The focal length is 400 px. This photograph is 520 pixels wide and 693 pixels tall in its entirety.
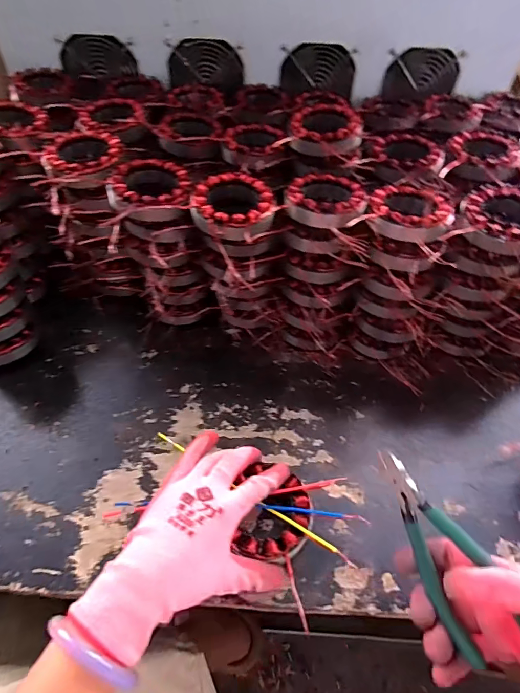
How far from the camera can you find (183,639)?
42.6cm

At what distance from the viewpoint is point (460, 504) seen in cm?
39.8

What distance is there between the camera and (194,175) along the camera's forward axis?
518 mm

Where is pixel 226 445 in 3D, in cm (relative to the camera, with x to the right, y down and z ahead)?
(-3.7, 10.8, 43.5)

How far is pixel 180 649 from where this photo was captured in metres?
0.405

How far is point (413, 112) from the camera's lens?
0.579 metres

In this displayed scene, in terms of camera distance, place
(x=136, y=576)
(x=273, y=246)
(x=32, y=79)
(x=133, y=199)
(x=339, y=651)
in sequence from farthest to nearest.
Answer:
(x=339, y=651) > (x=32, y=79) > (x=273, y=246) > (x=133, y=199) > (x=136, y=576)

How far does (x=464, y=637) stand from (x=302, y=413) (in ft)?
0.792

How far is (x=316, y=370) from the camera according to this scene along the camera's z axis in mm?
503

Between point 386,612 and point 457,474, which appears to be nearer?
point 386,612

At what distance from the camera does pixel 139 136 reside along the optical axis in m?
0.525

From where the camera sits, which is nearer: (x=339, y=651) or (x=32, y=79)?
(x=32, y=79)

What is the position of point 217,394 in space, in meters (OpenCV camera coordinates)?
(-0.051, 0.057, 0.478)

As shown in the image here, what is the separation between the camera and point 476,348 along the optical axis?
497mm

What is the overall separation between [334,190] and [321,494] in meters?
0.328

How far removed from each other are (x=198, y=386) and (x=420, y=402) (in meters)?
0.269

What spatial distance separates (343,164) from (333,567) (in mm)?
425

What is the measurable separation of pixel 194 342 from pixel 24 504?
256mm

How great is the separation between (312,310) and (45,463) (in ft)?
1.064

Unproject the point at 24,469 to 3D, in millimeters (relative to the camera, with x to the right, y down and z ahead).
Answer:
(-239, 125, 405)

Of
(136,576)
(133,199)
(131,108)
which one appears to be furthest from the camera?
(131,108)

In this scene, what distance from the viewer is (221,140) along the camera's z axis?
1.636 ft
